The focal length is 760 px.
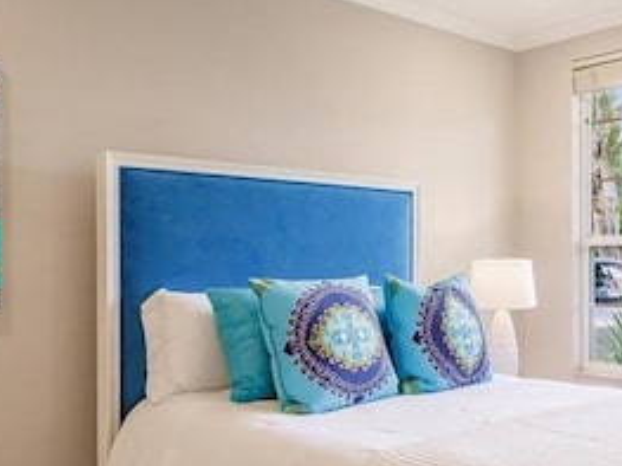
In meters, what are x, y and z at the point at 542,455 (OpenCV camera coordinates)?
(0.56, 0.54, 1.75)

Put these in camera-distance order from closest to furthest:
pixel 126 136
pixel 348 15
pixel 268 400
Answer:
pixel 268 400, pixel 126 136, pixel 348 15

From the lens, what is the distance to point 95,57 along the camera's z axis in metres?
3.18

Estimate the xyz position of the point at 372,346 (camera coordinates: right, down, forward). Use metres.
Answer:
(0.23, 0.41, 2.72)

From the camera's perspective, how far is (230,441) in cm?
231

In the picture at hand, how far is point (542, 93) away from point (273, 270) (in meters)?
2.20

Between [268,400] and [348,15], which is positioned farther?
[348,15]

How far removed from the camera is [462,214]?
438 centimetres

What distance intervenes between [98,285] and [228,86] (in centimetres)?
105

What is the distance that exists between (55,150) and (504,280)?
217cm

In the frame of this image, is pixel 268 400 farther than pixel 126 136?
No

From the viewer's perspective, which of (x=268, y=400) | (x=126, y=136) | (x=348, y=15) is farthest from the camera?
(x=348, y=15)

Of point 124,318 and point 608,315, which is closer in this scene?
point 124,318

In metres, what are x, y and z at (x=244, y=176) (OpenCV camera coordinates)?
(-0.26, -0.24, 3.33)

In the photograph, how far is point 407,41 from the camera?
4.17m

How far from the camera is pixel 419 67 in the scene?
4.21 m

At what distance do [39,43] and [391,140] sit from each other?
5.77ft

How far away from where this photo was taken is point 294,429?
7.37ft

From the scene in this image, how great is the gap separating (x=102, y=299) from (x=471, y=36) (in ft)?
8.67

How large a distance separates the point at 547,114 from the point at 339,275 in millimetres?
1827

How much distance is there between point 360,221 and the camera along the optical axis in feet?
12.1

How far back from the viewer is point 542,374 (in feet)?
14.4

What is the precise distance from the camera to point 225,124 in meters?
3.50
